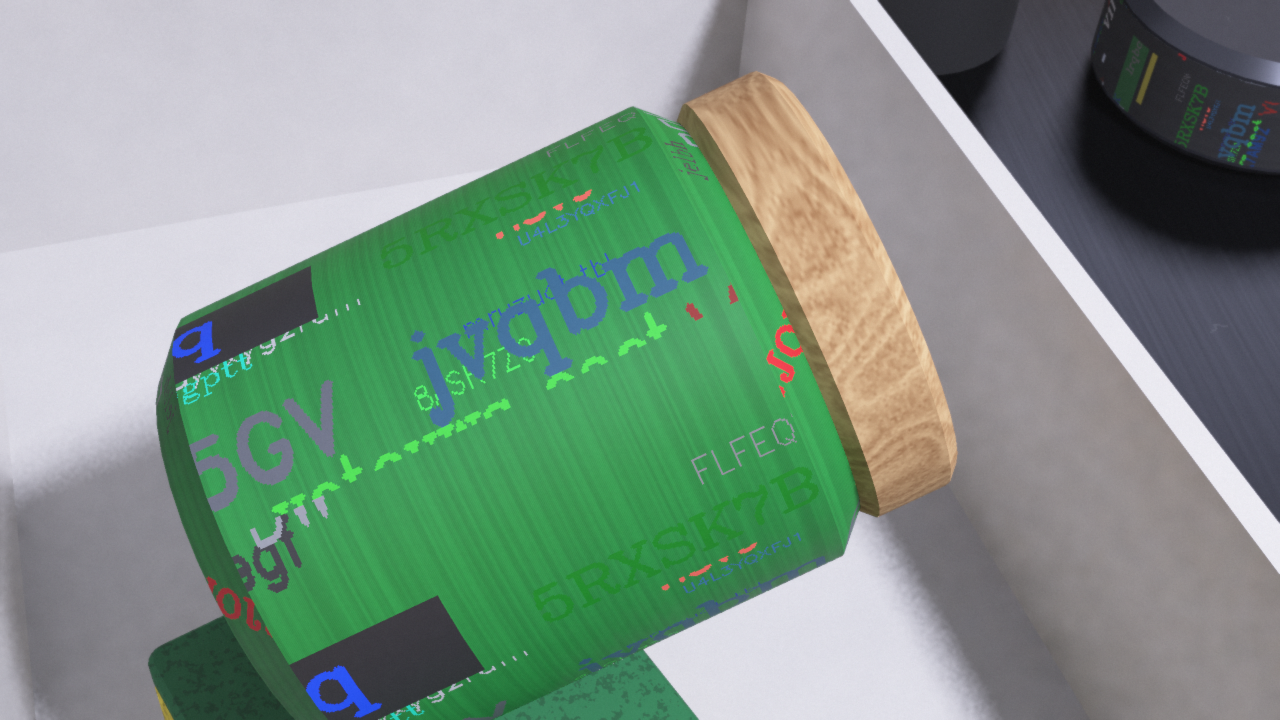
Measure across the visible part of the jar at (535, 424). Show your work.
True span ≈ 9.6 cm
Opposite edges: (206, 579), (889, 259)
Span in the image = √((889 - 206)² + (579 - 259)²) = 754 px
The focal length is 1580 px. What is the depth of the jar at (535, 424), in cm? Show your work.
Distance = focal length × true span / span in the image = 1580 × 9.6 / 754 = 20.1 cm
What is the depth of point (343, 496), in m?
0.20
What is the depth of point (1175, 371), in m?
0.37
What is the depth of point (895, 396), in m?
0.20
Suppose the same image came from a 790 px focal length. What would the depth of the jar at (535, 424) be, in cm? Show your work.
Distance = focal length × true span / span in the image = 790 × 9.6 / 754 = 10.1 cm
